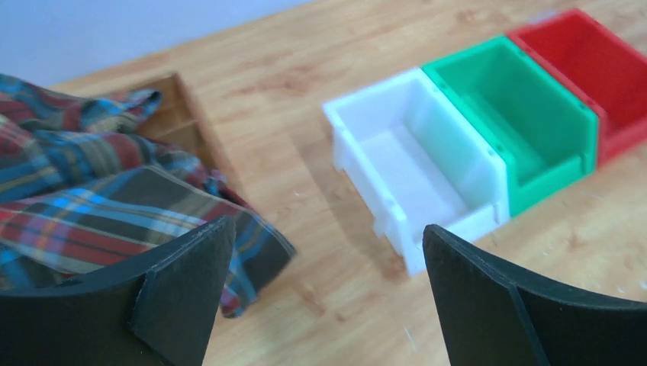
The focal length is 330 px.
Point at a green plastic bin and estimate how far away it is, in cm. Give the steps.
Pixel: (533, 121)
Edges: (480, 44), (566, 185)
Size in pixels = √((566 - 480)² + (185 - 44)²) = 165 px
Real size ≈ 18.1 cm
Depth = focal length × real size / size in pixels = 330 × 18.1 / 165 = 36.2 cm
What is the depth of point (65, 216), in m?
0.197
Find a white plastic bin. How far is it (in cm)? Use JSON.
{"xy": [421, 164], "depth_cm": 39.0}
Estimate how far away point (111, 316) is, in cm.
6.7
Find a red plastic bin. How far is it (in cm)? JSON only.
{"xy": [591, 61], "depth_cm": 41.2}
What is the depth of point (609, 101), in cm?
41.3
